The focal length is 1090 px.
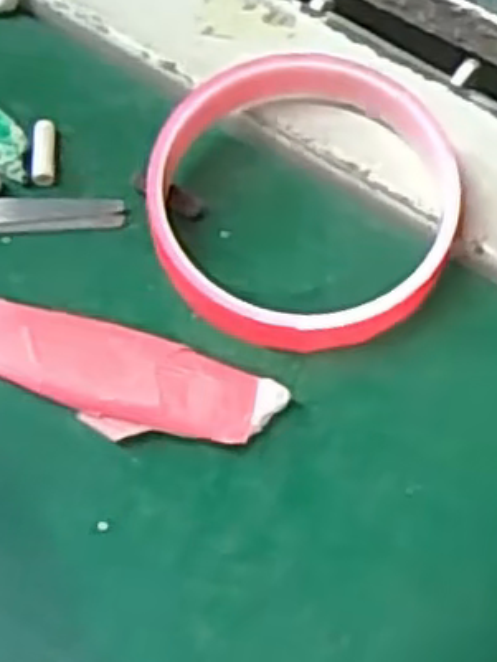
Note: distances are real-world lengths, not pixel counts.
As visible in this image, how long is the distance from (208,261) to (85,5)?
99 mm

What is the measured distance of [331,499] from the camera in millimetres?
273

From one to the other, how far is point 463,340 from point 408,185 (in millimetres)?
50

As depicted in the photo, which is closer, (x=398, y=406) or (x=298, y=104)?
(x=398, y=406)

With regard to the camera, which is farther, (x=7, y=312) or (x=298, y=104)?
(x=298, y=104)

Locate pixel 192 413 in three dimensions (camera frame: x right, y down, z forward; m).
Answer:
(-0.014, 0.021, 0.277)

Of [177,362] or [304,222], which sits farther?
[304,222]

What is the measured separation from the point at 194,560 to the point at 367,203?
0.115 metres

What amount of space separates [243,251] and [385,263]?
4.1cm

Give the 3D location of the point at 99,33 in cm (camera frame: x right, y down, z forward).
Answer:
(-4.6, -9.2, 34.3)

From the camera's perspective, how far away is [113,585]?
264 millimetres

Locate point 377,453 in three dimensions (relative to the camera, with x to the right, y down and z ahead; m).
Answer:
(0.033, 0.031, 0.279)

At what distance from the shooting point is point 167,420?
27.7 centimetres

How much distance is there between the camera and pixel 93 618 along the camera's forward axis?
26.0 centimetres

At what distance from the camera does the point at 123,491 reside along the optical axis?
27.5cm

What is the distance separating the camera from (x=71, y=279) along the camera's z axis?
0.308 m

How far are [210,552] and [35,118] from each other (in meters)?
0.146

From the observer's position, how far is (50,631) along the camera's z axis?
0.259 metres

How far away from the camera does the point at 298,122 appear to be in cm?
32.4

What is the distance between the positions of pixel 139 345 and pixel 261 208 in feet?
0.204

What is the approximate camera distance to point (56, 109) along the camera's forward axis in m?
0.335
